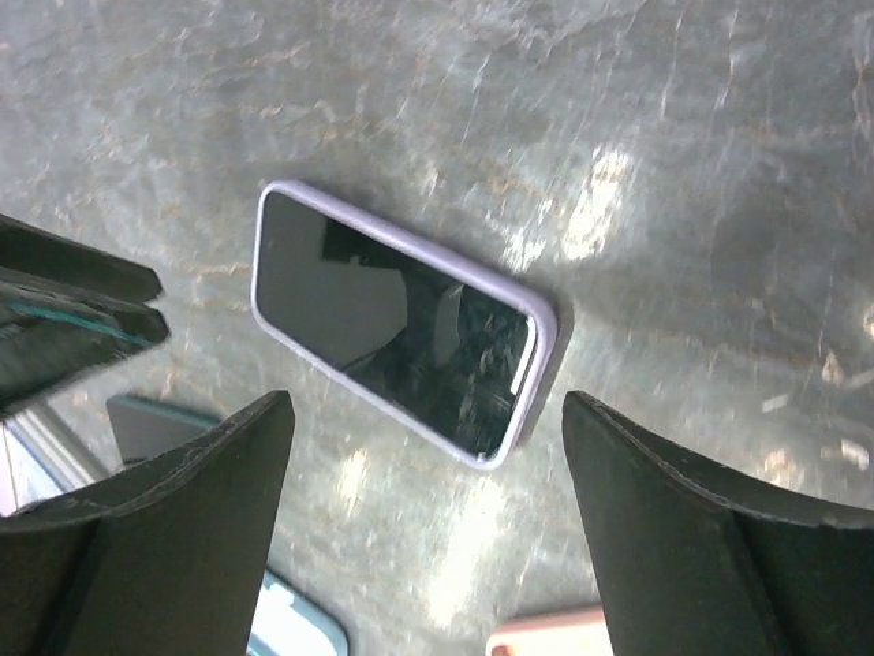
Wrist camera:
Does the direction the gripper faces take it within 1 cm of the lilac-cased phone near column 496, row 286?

No

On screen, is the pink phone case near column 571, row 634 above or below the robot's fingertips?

Below

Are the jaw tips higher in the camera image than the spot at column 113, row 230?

No

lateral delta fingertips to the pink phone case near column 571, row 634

Right by 6 cm

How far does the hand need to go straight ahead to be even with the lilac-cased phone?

5 cm

